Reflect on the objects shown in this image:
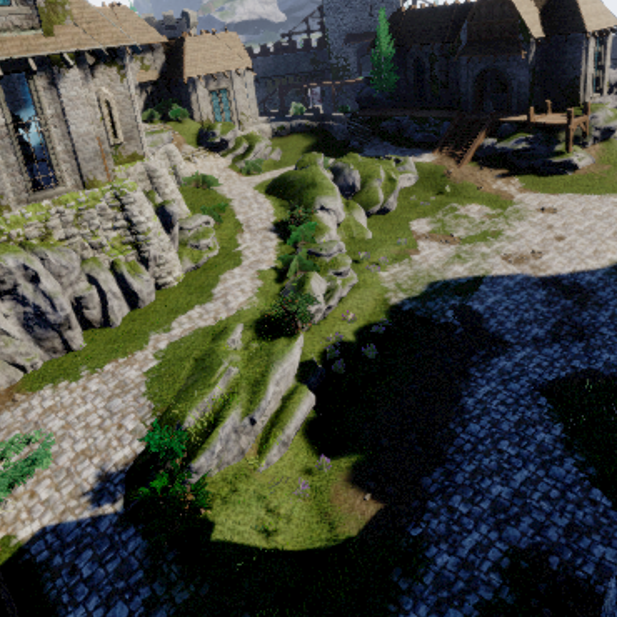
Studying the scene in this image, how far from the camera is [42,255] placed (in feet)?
68.6

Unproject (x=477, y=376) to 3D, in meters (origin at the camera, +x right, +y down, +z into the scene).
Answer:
(6.44, 2.38, 20.92)

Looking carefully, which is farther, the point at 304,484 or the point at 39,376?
the point at 39,376

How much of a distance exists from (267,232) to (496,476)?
17.5 metres

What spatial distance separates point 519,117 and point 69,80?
33621 mm

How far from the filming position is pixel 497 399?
19.6m

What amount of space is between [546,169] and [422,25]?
20.6 metres

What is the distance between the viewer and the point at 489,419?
61.9 ft

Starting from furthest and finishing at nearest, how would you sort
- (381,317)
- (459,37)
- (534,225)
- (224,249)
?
(459,37), (534,225), (224,249), (381,317)

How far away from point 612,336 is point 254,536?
1608 centimetres

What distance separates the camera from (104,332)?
867 inches

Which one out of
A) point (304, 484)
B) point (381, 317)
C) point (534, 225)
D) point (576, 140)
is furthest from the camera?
point (576, 140)

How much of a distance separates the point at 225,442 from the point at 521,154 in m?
32.8

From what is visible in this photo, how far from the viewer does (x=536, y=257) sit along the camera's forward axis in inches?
1104

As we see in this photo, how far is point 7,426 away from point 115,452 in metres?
4.57

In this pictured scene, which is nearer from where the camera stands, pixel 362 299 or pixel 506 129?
pixel 362 299

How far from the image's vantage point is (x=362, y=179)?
36.8m

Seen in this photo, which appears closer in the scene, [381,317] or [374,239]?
[381,317]

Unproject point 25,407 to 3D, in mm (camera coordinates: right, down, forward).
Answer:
(-9679, 3209, 19133)

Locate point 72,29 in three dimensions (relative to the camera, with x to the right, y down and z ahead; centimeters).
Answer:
(-959, -1137, 2015)

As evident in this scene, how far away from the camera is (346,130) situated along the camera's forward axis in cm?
4790

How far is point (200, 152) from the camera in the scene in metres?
40.5

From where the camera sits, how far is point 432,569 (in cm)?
1479
